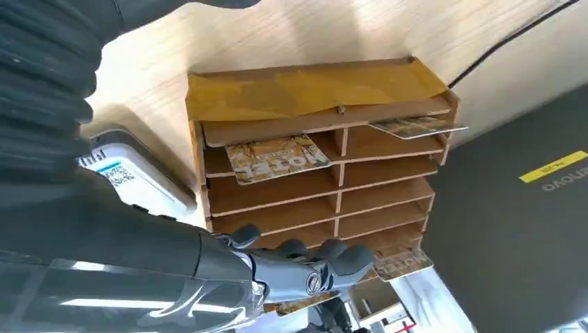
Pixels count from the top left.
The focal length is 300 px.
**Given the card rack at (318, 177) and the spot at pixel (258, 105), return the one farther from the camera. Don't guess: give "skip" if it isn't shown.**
card rack at (318, 177)

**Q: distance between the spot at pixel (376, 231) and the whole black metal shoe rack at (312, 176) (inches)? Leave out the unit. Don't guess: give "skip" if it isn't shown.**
skip

